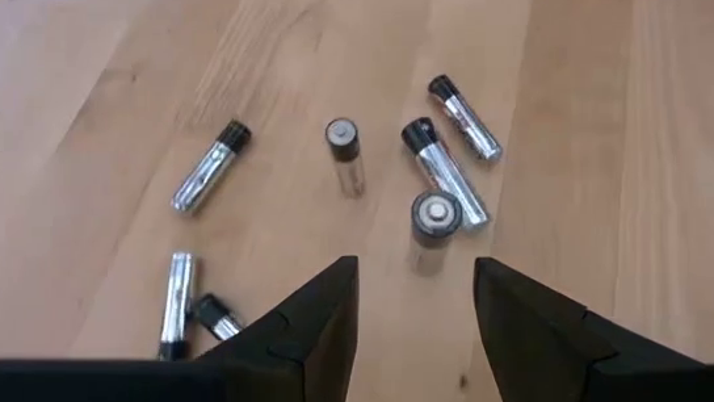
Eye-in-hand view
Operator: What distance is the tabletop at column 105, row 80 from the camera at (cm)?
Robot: Around 20.2 centimetres
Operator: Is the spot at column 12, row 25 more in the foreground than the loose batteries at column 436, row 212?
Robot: No
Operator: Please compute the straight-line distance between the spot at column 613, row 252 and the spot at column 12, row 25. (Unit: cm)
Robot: Around 29.4 centimetres
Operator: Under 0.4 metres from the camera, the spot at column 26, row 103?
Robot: Yes
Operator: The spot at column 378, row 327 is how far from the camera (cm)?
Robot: Around 15.3 centimetres
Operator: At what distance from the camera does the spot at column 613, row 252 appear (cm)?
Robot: Around 15.6 centimetres
